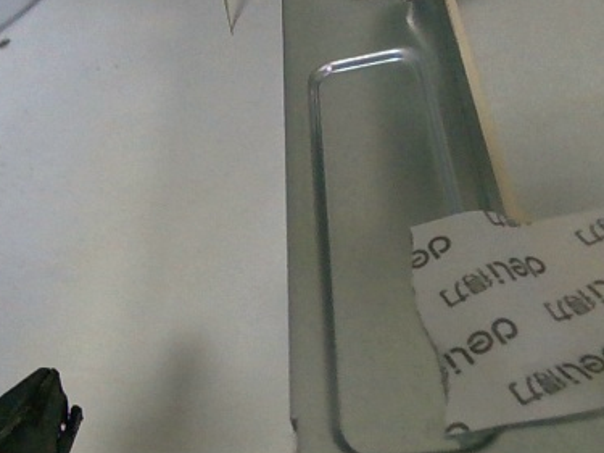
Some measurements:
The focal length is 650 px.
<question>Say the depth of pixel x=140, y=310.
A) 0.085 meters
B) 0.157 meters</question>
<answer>B)</answer>
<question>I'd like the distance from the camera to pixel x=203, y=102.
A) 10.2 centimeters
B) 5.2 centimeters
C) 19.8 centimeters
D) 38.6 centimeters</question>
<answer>C)</answer>
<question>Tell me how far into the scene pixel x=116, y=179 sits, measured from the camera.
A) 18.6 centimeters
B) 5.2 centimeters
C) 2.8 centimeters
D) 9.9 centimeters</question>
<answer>A)</answer>
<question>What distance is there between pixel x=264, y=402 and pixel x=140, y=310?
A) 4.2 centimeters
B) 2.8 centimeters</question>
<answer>A)</answer>
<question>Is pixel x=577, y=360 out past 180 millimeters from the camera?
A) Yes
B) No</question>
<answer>B)</answer>
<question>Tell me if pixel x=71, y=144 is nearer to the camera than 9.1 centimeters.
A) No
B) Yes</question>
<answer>A)</answer>
